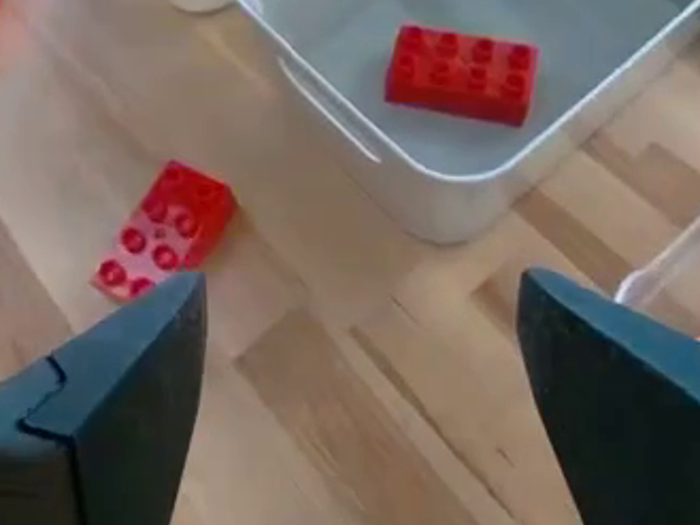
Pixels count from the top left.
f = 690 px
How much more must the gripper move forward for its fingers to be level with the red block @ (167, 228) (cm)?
I'd say 17.1 cm.
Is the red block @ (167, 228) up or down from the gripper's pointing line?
You'd move down.
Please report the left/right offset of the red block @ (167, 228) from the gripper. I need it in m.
0.070 m left, approximately.
